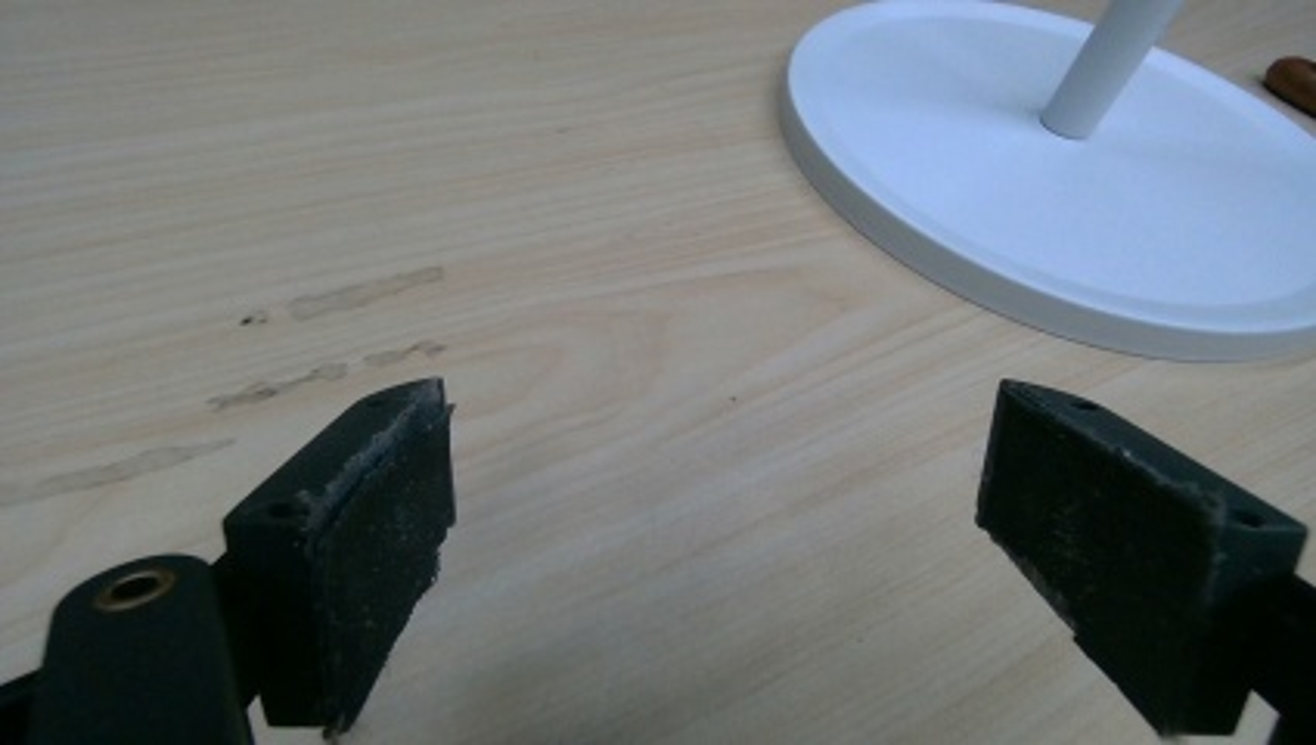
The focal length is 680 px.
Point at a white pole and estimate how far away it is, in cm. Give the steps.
Location: (1109, 57)
Edge pixels: (1085, 43), (1130, 76)
Size in the image = sqrt((1130 - 1085)^2 + (76 - 43)^2) = 56 px
Real size: about 1.9 cm
Distance = focal length * real size / size in the image = 680 * 1.9 / 56 = 23.1 cm
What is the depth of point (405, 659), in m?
0.127
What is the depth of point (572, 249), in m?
0.203
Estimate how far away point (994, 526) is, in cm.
9.7
